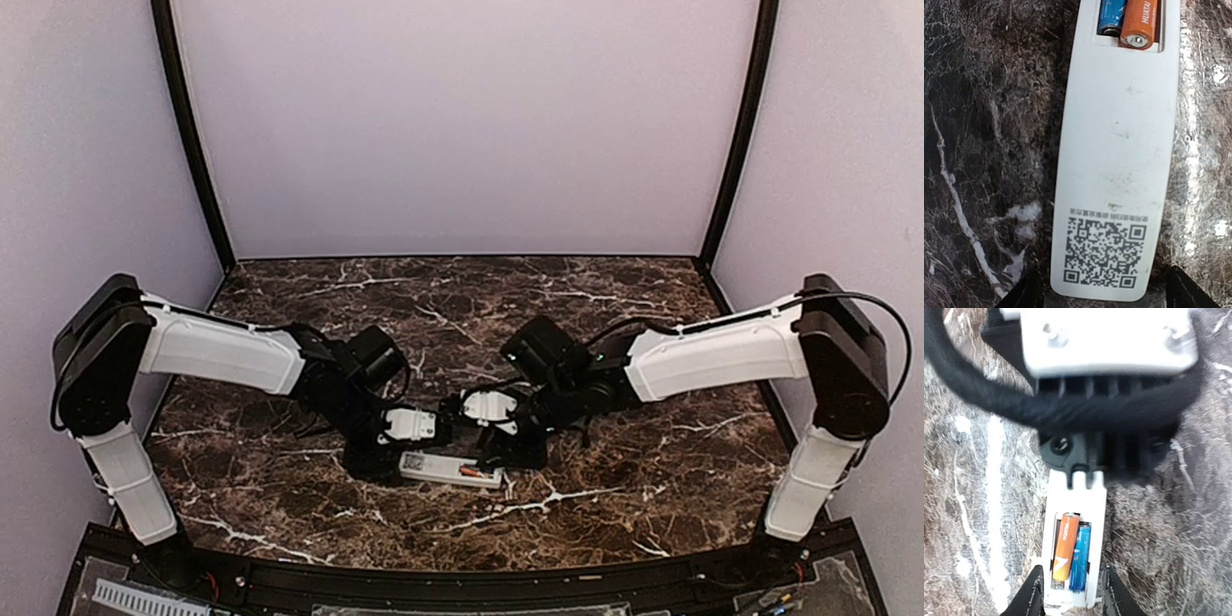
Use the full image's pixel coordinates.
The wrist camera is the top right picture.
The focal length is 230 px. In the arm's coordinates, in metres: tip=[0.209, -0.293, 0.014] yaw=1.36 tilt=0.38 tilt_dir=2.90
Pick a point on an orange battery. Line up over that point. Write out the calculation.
Orange battery: at (1140, 19)
Where the gripper would land: (1105, 280)
Gap right in the image ≈ 0.013 m
Gap up in the image ≈ 0.098 m
Image right, in the arm's axes = (cos(yaw), sin(yaw)) = (cos(1.36), sin(1.36)) = (0.209, 0.978)
Image up, in the arm's axes = (-sin(yaw), cos(yaw)) = (-0.978, 0.209)
Move = gap right · image right + gap up · image up = 0.013 · (0.209, 0.978) + 0.098 · (-0.978, 0.209) = (-0.093, 0.033) m
New position = tip + move = (0.209, -0.293) + (-0.093, 0.033) = (0.116, -0.260) m
Length of the move = √((-0.093)² + 0.033²) = 0.099 m
Lined up before the move (within 0.02 m)? 0.099 ≥ 0.02, so no
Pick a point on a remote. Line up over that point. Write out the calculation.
Remote: at (1114, 163)
Where the gripper would land: (1105, 280)
Gap right in the image ≈ 0.004 m
Gap up in the image ≈ 0.053 m
Image right, in the arm's axes = (cos(yaw), sin(yaw)) = (cos(1.36), sin(1.36)) = (0.209, 0.978)
Image up, in the arm's axes = (-sin(yaw), cos(yaw)) = (-0.978, 0.209)
Move = gap right · image right + gap up · image up = 0.004 · (0.209, 0.978) + 0.053 · (-0.978, 0.209) = (-0.051, 0.015) m
New position = tip + move = (0.209, -0.293) + (-0.051, 0.015) = (0.158, -0.278) m
Length of the move = √((-0.051)² + 0.015²) = 0.053 m
Lined up before the move (within 0.02 m)? 0.053 ≥ 0.02, so no
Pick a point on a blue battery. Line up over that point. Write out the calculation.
Blue battery: at (1111, 12)
Where the gripper would land: (1105, 280)
Gap right in the image ≈ 0.004 m
Gap up in the image ≈ 0.103 m
Image right, in the arm's axes = (cos(yaw), sin(yaw)) = (cos(1.36), sin(1.36)) = (0.209, 0.978)
Image up, in the arm's axes = (-sin(yaw), cos(yaw)) = (-0.978, 0.209)
Move = gap right · image right + gap up · image up = 0.004 · (0.209, 0.978) + 0.103 · (-0.978, 0.209) = (-0.100, 0.025) m
New position = tip + move = (0.209, -0.293) + (-0.100, 0.025) = (0.109, -0.268) m
Length of the move = √((-0.100)² + 0.025²) = 0.103 m
Lined up before the move (within 0.02 m)? 0.103 ≥ 0.02, so no
